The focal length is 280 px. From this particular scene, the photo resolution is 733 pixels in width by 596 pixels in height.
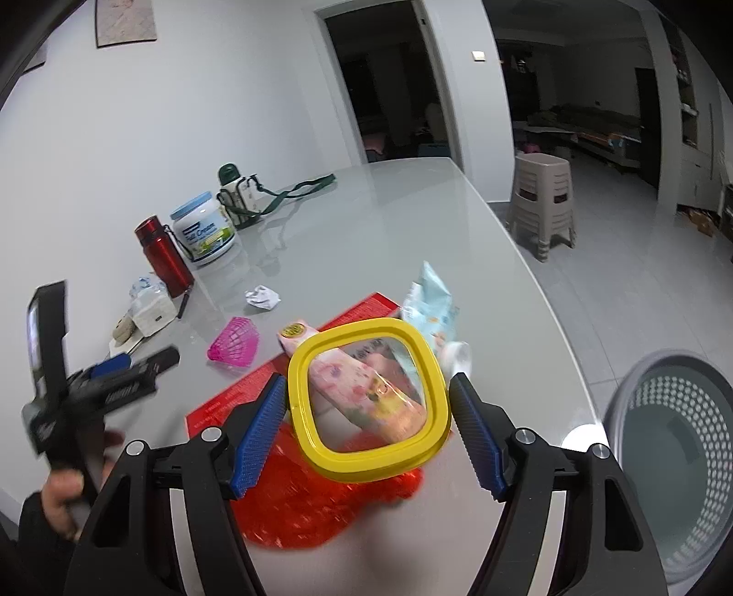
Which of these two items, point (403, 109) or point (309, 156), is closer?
point (309, 156)

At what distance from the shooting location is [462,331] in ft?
0.87

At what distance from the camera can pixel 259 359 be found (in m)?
0.31

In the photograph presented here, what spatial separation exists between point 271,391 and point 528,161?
5.495 feet

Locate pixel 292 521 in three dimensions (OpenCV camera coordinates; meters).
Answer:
(-0.042, 0.117, 0.123)

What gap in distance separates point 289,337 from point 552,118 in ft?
22.82

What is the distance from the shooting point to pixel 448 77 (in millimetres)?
1408

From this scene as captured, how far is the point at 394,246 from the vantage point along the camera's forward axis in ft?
1.39

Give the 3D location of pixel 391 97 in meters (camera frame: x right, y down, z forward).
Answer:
(0.433, -3.881, 3.968)

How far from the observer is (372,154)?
3328 millimetres

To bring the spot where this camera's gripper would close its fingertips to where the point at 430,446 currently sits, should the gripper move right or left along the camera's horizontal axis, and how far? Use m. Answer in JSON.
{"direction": "right", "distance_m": 0.022}

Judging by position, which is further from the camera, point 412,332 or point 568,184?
point 568,184

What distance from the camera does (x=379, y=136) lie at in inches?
153.40

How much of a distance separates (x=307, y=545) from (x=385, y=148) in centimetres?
458.8

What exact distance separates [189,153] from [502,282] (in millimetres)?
1050

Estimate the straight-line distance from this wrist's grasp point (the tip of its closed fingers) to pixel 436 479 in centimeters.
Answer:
10.1

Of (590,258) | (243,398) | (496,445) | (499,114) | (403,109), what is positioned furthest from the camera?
(403,109)

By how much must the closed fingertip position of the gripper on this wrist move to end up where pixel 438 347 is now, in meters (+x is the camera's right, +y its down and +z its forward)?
(0.050, -0.012, 0.068)

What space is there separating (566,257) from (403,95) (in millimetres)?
4380

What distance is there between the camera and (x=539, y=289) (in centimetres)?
28.0

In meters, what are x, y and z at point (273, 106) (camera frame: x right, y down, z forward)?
(-0.550, -1.210, 1.251)

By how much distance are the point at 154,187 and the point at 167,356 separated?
767 millimetres

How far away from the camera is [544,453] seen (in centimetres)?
6.1

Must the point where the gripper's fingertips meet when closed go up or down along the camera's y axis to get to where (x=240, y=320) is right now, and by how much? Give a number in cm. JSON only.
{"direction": "up", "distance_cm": 2.8}

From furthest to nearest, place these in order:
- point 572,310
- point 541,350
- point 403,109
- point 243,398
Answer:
1. point 403,109
2. point 572,310
3. point 541,350
4. point 243,398

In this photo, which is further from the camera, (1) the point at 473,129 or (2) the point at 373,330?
(1) the point at 473,129

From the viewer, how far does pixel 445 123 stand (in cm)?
193.3
